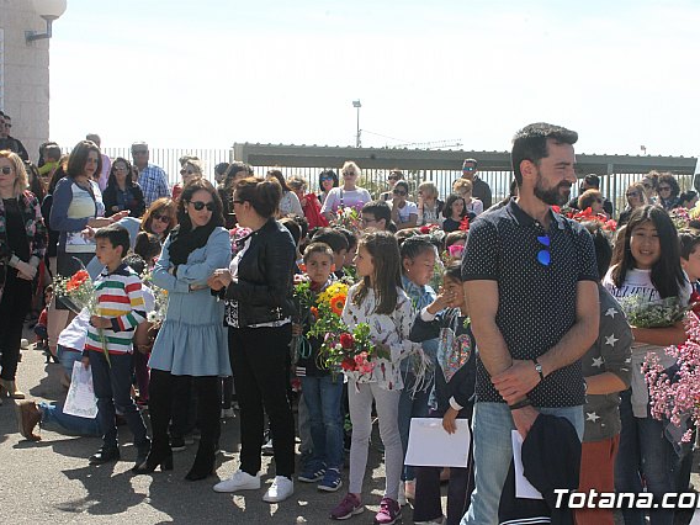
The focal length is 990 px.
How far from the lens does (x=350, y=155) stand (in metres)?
31.1

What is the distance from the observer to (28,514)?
6.32 meters

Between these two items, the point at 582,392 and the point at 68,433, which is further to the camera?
the point at 68,433

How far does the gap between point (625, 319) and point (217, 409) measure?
11.1ft

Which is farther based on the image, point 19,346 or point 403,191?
point 403,191

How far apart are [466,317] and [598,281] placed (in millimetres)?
1520

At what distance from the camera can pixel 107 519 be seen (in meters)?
6.27

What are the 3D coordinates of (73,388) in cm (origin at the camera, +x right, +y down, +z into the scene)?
(-217, 99, 777)

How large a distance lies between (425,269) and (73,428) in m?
3.41

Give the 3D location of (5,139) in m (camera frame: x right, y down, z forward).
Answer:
(-4.75, -1.69, 13.65)

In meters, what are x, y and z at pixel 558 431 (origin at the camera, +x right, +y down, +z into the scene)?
(0.80, 0.65, 3.80)

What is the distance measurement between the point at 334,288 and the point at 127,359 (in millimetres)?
1769

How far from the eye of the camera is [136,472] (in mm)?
7246

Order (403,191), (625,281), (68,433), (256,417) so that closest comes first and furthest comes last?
(625,281), (256,417), (68,433), (403,191)

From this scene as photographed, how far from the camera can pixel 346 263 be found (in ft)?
27.7

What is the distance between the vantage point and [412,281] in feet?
22.6

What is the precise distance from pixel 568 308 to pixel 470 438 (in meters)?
1.82

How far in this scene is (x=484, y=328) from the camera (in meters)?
3.87

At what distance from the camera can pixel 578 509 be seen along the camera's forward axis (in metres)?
4.37

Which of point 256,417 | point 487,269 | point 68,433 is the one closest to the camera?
point 487,269

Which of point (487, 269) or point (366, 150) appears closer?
point (487, 269)

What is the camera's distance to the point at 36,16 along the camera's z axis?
16802 mm

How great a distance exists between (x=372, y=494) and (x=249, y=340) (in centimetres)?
139
